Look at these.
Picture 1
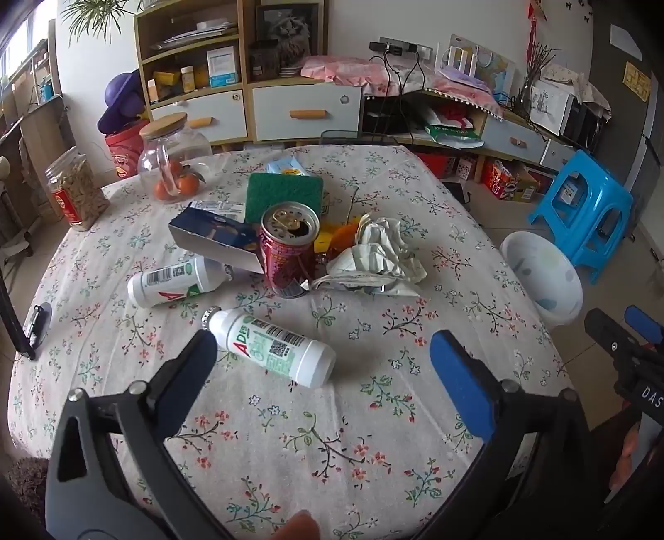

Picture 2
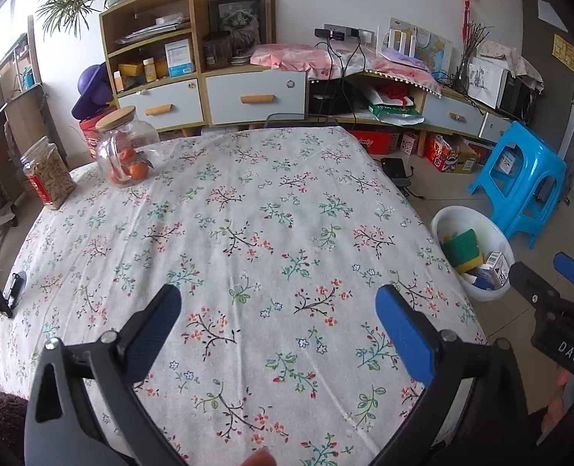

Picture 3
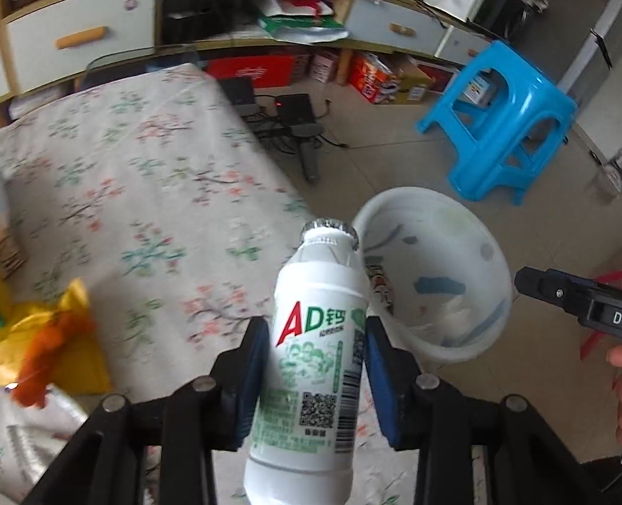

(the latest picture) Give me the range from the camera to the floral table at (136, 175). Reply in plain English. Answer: The distance between the lens and the floral table at (136, 175) is 8.9 in.
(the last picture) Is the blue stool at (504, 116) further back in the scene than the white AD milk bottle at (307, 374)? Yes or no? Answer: Yes.
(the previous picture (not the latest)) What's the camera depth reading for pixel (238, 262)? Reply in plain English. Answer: In camera coordinates, pixel (238, 262) has a depth of 10.1 in.
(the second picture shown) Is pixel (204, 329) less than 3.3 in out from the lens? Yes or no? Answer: No.
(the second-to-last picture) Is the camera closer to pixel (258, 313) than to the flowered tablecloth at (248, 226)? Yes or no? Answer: Yes.
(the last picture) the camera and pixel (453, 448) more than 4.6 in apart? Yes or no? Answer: No.
